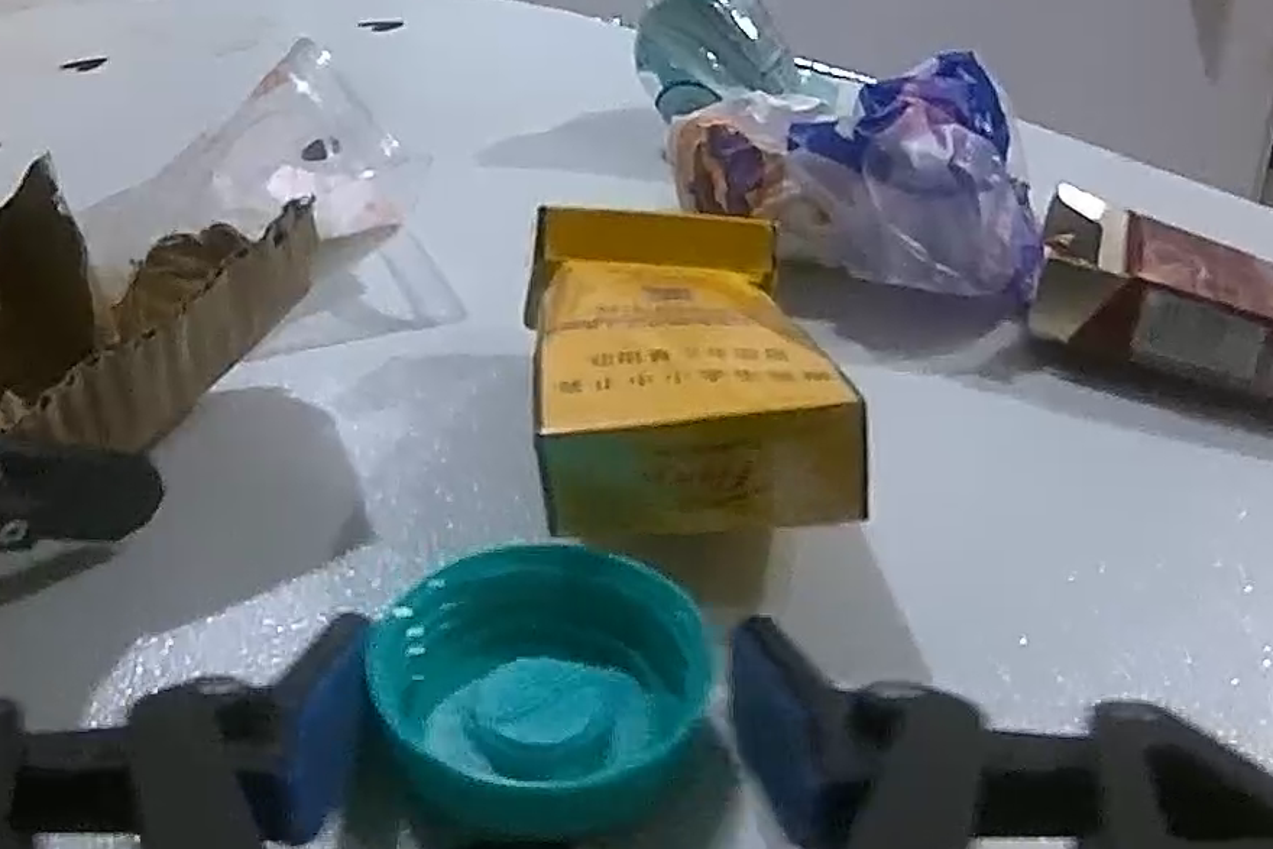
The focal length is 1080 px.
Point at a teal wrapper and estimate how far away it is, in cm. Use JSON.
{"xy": [713, 33], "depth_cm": 38.1}
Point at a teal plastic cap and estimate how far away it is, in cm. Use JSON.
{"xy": [541, 707], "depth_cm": 14.2}
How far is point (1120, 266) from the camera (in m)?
0.26
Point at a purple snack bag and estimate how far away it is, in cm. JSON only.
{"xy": [886, 187], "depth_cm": 26.9}
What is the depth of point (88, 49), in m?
0.59
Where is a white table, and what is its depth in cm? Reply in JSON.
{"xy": [1046, 531], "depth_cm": 20.8}
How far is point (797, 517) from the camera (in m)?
0.18
